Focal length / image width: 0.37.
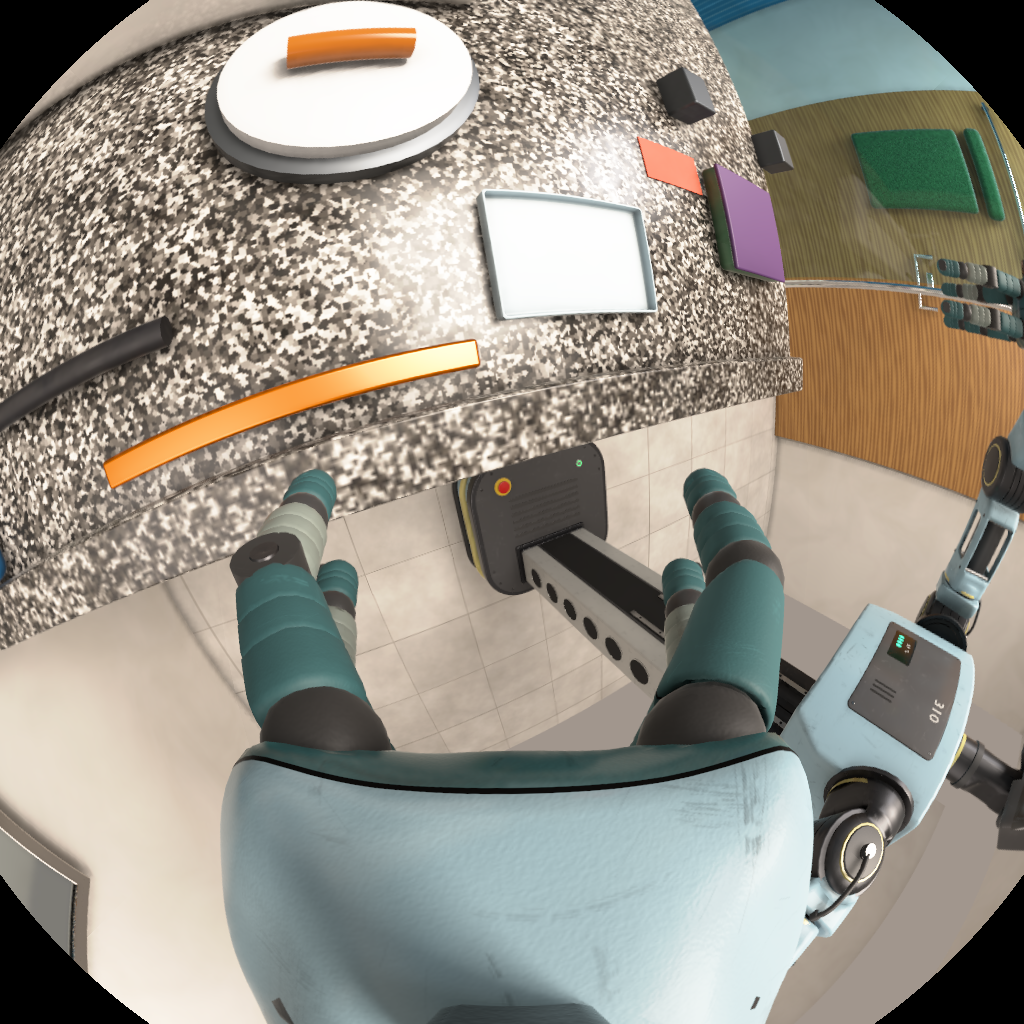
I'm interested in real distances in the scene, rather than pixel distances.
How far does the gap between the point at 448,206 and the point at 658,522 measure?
1673 mm

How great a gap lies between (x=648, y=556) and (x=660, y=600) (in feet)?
3.336

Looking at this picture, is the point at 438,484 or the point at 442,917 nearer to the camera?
the point at 442,917

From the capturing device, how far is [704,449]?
66.28 inches

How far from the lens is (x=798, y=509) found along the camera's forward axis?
201.5 centimetres

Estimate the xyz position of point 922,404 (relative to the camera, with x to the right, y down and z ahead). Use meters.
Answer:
(2.044, -0.535, 1.017)

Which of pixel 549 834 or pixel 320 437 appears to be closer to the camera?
pixel 549 834

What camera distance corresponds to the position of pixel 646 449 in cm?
150.4

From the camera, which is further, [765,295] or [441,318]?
[765,295]

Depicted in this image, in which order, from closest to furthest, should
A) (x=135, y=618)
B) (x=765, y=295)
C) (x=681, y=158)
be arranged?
1. (x=681, y=158)
2. (x=765, y=295)
3. (x=135, y=618)

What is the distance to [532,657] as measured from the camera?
1.597m

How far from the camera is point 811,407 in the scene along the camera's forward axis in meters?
1.677

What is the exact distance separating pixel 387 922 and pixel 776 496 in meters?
2.822

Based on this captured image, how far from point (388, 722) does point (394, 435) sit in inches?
61.19

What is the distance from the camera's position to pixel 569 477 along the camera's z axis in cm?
106.9

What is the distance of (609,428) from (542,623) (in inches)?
54.16

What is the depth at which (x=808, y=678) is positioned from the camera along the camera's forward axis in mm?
477

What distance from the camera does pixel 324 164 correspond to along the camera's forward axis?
14.0 cm

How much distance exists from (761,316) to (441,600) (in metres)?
1.231

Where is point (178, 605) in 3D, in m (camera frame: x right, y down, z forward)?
(-1.088, 0.305, 0.868)

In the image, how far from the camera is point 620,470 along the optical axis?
1.473 meters

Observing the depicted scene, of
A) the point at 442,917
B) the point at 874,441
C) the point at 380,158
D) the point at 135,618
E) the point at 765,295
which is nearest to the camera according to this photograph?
the point at 442,917

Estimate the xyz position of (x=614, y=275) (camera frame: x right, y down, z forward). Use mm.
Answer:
(85, -196, 263)
